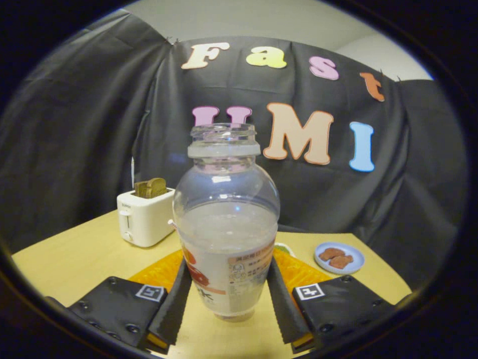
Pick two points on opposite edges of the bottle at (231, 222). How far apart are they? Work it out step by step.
Real size ≈ 6.0 cm
Opposite edges: (174, 222), (277, 222)
Size in pixels = 277 - 174 = 103 px
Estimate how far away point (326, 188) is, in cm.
68.2
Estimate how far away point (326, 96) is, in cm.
63.4
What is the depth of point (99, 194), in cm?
64.0
